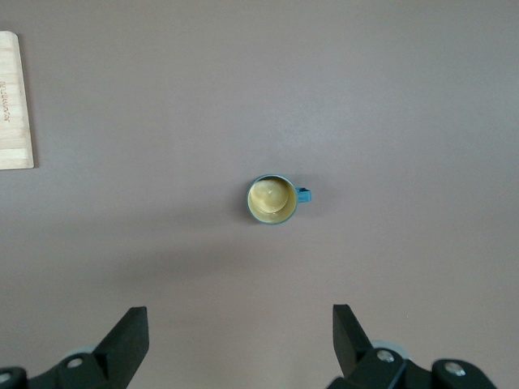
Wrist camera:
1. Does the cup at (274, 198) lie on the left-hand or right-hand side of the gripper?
Right
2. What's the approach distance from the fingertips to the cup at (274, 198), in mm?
436 mm
